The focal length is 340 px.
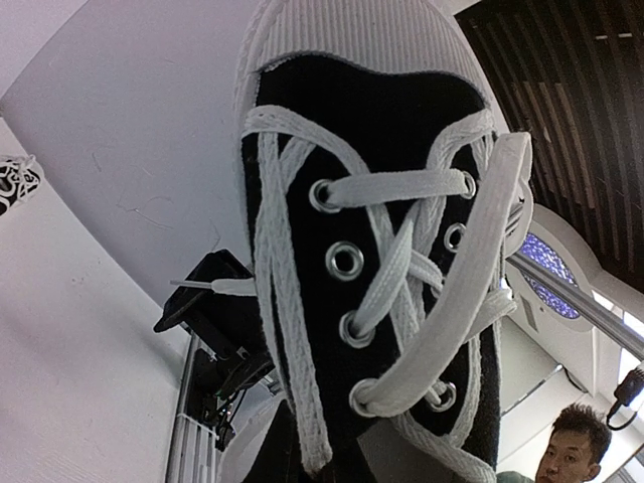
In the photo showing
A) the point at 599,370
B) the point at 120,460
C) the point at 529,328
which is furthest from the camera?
the point at 529,328

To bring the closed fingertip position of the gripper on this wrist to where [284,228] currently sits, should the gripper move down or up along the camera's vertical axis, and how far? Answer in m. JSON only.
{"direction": "up", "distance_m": 0.053}

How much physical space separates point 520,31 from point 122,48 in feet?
7.041

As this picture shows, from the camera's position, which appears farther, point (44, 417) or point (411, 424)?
point (44, 417)

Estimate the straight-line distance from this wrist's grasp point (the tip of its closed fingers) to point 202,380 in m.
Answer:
0.646

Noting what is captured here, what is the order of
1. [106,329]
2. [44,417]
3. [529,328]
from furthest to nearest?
[529,328] > [106,329] > [44,417]

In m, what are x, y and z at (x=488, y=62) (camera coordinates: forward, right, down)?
(2.110, 1.307, -1.285)

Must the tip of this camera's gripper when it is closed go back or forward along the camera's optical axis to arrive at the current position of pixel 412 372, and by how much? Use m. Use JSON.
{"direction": "back", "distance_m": 0.025}

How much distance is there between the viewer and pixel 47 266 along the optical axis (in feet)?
1.575

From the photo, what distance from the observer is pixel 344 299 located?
3.16 inches

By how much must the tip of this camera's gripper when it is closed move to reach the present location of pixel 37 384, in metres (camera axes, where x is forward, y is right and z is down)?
(0.238, -0.377, 0.153)

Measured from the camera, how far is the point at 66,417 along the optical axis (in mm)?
343

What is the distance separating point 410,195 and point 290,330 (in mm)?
44

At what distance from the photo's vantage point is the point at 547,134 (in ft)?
6.648

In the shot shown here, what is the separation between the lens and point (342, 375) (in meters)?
0.076

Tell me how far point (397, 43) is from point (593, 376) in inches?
193.25

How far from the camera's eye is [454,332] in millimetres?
68

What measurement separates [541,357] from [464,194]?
627.5cm

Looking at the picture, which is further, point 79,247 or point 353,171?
point 79,247

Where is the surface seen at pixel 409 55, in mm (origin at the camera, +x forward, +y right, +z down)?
(91, 29, -54)

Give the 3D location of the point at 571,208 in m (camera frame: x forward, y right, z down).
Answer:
(2.275, 2.125, -0.218)

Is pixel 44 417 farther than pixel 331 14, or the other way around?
pixel 44 417

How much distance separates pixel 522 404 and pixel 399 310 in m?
6.005

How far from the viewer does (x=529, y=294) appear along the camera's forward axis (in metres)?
3.914

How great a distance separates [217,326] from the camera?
27.5 centimetres

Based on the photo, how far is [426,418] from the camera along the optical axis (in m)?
0.079

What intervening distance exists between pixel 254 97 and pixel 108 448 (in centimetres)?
52.8
